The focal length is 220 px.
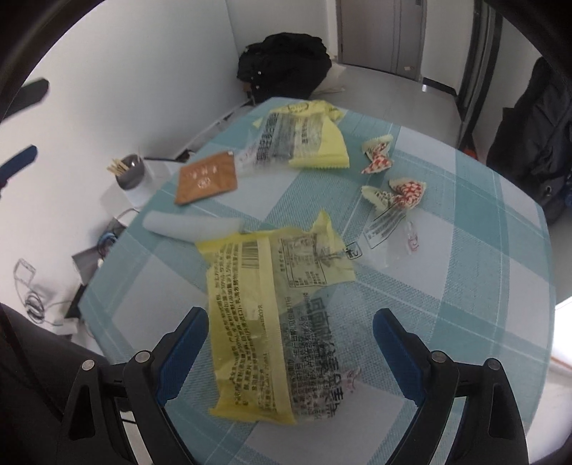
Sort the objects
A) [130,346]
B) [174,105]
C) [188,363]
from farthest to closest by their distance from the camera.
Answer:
1. [174,105]
2. [130,346]
3. [188,363]

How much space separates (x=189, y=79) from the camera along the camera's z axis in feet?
2.174

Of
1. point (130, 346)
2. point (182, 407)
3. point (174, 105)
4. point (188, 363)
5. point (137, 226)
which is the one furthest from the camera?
point (174, 105)

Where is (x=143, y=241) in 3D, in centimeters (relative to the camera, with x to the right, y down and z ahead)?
(-13.8, -0.6, 17.3)

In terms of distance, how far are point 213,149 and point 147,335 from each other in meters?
0.205

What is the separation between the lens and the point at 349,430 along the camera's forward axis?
0.093 m

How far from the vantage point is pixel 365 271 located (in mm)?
142

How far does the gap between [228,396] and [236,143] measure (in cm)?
24.0

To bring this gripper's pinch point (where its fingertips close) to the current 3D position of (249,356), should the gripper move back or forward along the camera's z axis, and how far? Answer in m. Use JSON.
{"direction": "back", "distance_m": 0.020}

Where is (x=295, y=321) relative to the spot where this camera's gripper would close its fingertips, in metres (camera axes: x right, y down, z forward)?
(0.001, 0.008, 0.002)

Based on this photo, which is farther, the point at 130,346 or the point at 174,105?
the point at 174,105

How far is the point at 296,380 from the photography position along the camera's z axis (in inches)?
4.30

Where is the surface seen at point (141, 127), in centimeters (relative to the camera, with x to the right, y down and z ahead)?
(-58.3, -46.6, 60.9)

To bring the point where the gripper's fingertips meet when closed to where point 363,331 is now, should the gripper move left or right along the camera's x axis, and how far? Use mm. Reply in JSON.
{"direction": "right", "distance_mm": 43}

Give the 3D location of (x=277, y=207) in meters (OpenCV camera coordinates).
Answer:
(-0.011, -0.033, 0.175)

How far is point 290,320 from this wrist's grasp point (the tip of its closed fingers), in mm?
8

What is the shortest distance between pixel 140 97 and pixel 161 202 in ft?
2.477

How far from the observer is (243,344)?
0.367 feet

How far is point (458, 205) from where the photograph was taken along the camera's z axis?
15.9 centimetres

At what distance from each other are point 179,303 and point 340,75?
147.1 centimetres

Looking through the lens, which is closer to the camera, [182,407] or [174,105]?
[182,407]

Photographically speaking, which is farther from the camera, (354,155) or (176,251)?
(354,155)

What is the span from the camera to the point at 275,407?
0.306 ft

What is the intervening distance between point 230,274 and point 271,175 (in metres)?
0.109

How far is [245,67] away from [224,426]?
1.126 m

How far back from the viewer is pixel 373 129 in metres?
0.218

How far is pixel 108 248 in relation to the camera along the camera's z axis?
1.823ft
